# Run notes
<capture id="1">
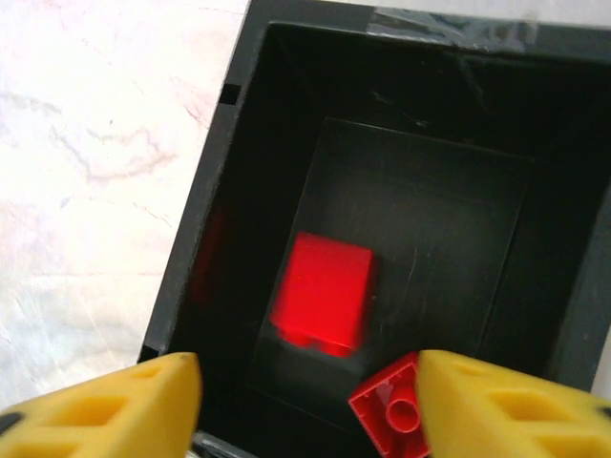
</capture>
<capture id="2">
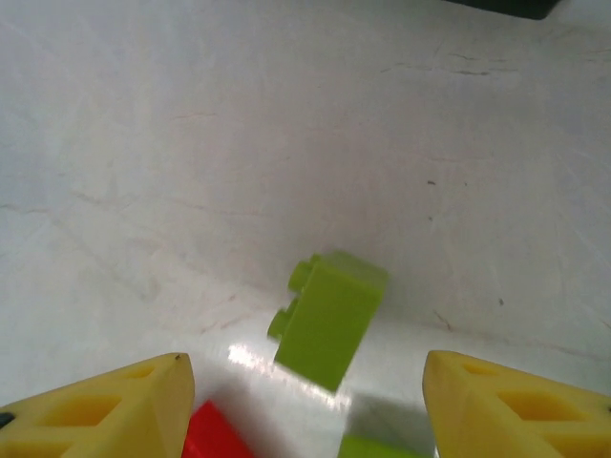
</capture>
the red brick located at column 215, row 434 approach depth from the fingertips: 0.7 inches
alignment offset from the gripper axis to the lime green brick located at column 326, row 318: Right by 0.2 inches; up by 0.3 inches
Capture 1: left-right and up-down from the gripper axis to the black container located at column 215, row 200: Left by 1.2 inches; up by 1.1 inches
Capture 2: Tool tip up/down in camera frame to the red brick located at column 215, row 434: Down
